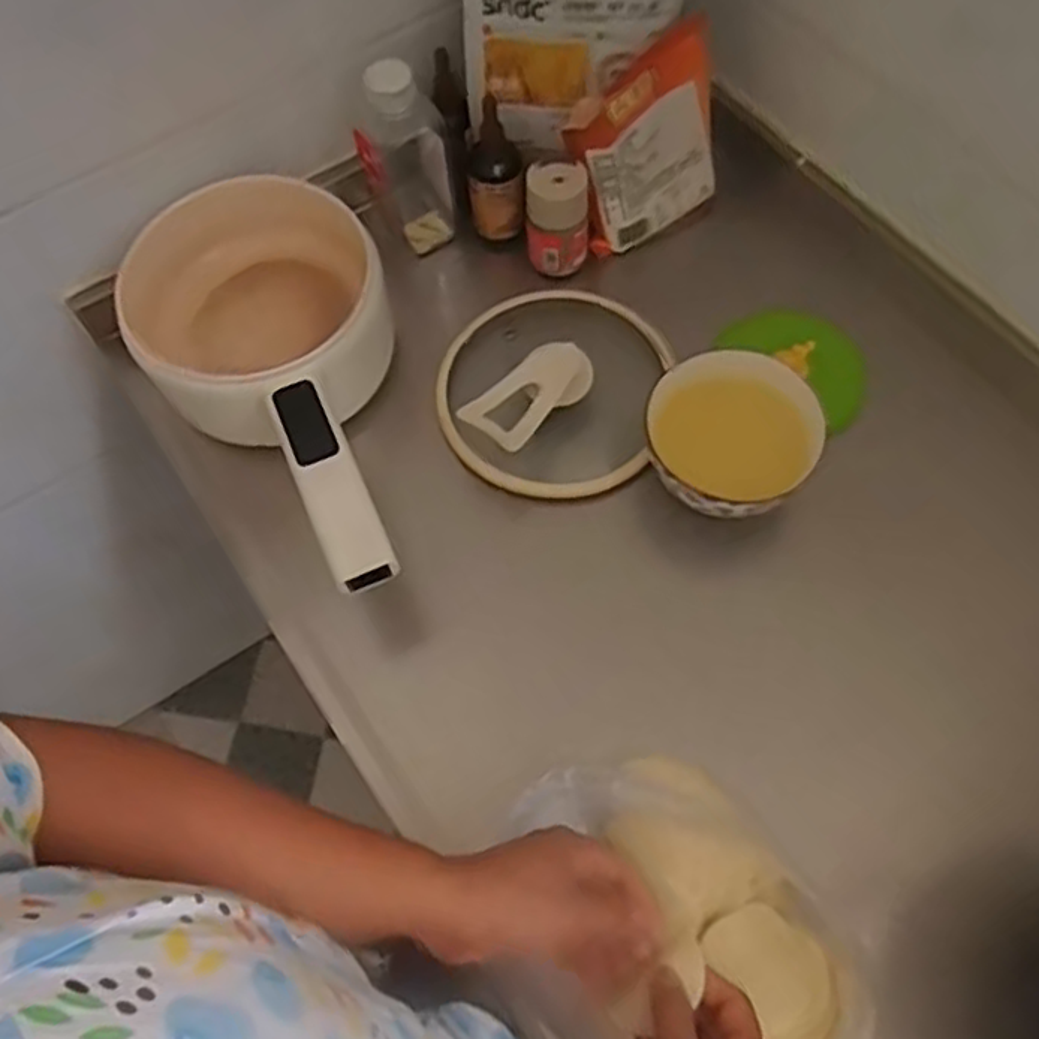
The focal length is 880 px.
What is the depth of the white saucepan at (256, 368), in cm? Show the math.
Edge pixels: (121, 261), (399, 566)
Physical span ~ 32.4 cm
Span in the image = sqrt((399 - 121)**2 + (566 - 261)**2) = 413 px
Distance = focal length * physical span / span in the image = 880 * 32.4 / 413 = 69.0 cm
